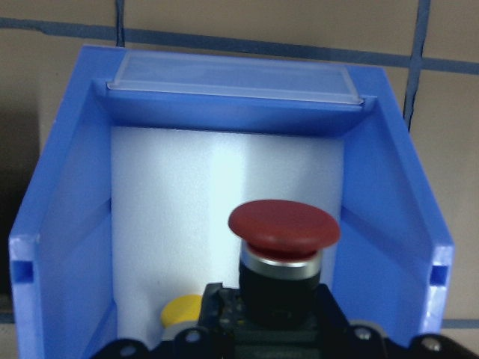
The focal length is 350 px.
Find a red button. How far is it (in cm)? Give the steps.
Pixel: (281, 229)
Endpoints: (231, 229), (339, 229)
Apparent span = 339 - 231 = 108 px
Actual span ≈ 4.3 cm
Depth = focal length * actual span / apparent span = 350 * 4.3 / 108 = 13.9 cm
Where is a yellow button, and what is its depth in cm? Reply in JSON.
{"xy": [183, 308], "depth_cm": 26.1}
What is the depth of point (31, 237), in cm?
14.6
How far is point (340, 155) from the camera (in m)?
0.263
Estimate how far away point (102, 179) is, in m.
0.230
